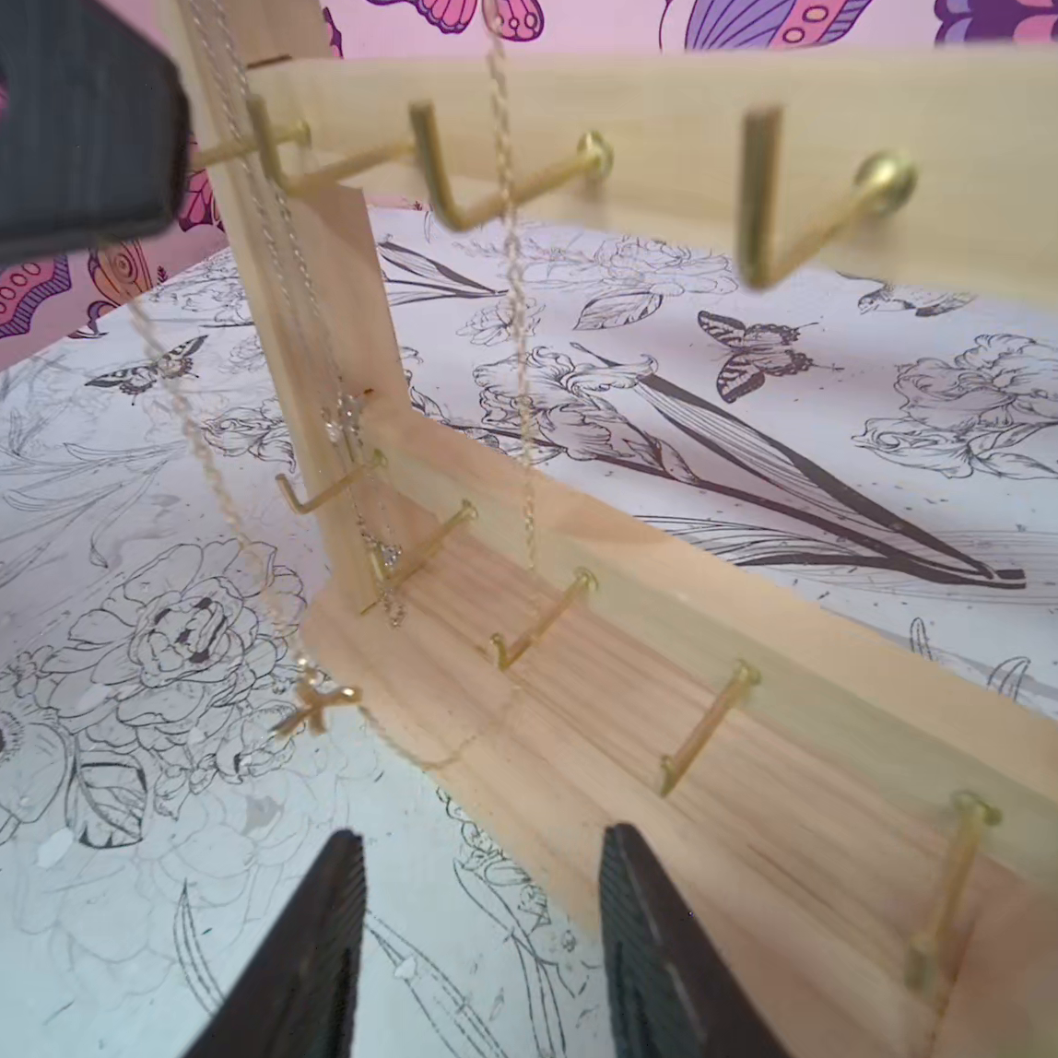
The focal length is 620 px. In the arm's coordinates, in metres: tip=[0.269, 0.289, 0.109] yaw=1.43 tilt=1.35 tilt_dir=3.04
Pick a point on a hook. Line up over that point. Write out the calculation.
Hook: pixel (591, 161)
Going straight down, the gripper lands at: (544, 1046)
Offset right in the image ~ 0.027 m
Offset up in the image ~ 0.059 m
Image right, in the arm's axes = (cos(yaw), sin(yaw)) = (cos(1.43), sin(1.43)) = (0.140, 0.990)
Image up, in the arm's axes = (-sin(yaw), cos(yaw)) = (-0.990, 0.140)
Move = offset right * image right + offset up * image up = 0.027 * (0.140, 0.990) + 0.059 * (-0.990, 0.140) = (-0.055, 0.035) m
New position = tip + move = (0.269, 0.289) + (-0.055, 0.035) = (0.214, 0.324) m
Distance to move = sqrt((-0.055)**2 + 0.035**2) = 0.065 m
Lined up to begin with (within 0.02 m)? 0.065 >= 0.02, so no
